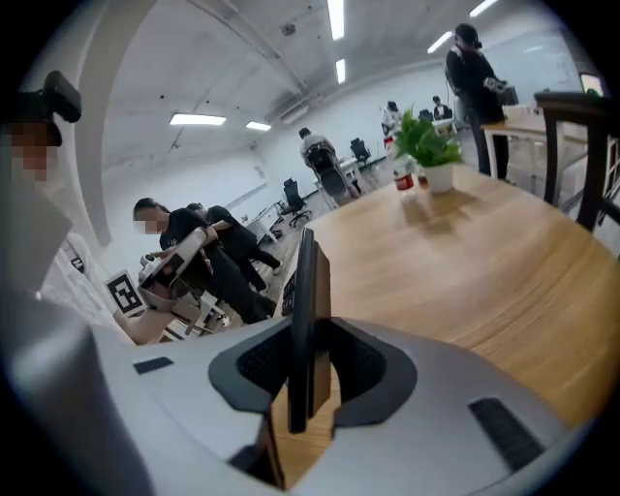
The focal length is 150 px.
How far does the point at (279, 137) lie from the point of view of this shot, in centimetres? 497.6
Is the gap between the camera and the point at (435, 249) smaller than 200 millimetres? No.
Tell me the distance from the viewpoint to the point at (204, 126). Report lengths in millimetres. 2490
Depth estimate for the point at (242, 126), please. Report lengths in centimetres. 366.7
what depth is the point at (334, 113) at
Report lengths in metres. 4.244
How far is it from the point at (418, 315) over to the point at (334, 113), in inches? 251.9
